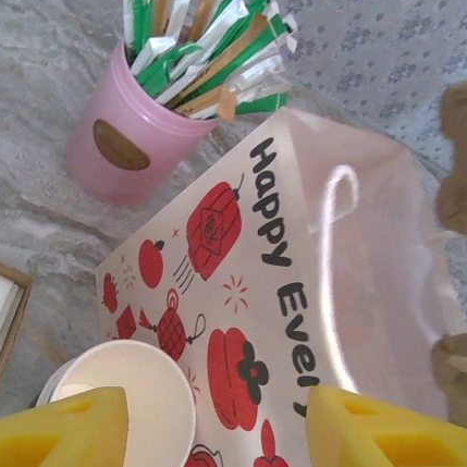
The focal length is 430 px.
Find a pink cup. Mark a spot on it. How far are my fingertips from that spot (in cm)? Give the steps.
Where the fingertips would meet: at (217, 409), depth ≈ 9.3 cm
Pink cup: at (130, 142), depth ≈ 35.8 cm
Ahead = object depth − fingertip depth = 35.8 − 9.3 = 26.5 cm
Right of the fingertips ≈ -6.9 cm
Down from the fingertips ≈ -12.5 cm
Distance = √(ahead² + right² + down²) = √(26.5² + (-6.9)² + (-12.5)²) = 30.1 cm
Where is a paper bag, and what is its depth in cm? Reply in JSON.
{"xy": [291, 274], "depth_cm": 19.5}
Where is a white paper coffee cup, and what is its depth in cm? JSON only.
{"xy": [136, 367], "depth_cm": 27.1}
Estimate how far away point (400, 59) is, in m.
0.71
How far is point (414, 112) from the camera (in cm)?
81.4
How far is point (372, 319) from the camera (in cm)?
27.5
